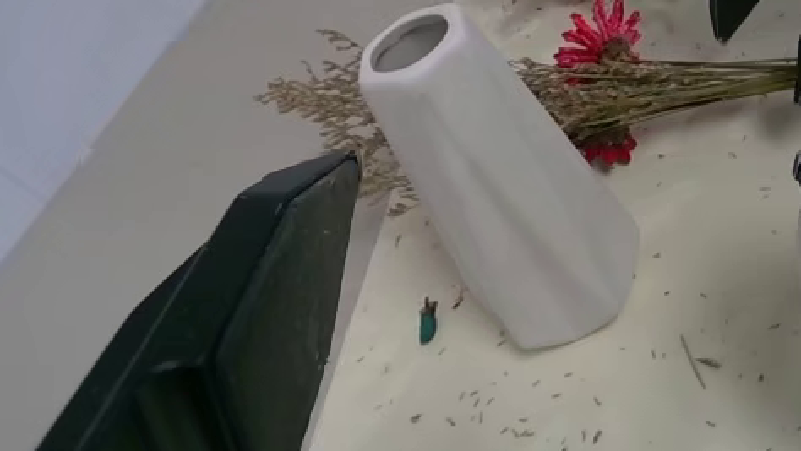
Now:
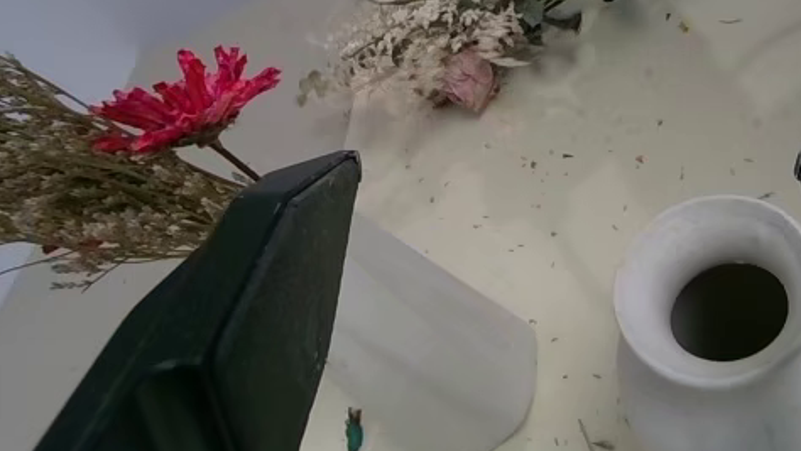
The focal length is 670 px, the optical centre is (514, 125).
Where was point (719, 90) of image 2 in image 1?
out of view
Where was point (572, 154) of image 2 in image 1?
hidden
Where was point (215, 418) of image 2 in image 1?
on the gripper
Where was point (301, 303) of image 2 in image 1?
on the gripper
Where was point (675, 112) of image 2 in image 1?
out of view
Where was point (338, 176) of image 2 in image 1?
on the gripper
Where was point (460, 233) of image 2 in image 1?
hidden
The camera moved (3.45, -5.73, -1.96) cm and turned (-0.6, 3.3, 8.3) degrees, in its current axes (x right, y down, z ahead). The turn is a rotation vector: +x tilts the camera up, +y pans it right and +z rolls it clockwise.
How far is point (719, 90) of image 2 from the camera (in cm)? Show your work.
In image 1: out of view, so can't triangulate
Depth by eye ≈ 37.7 cm
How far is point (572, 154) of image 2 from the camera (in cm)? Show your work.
In image 1: hidden, so can't triangulate
Depth by eye ≈ 40.2 cm
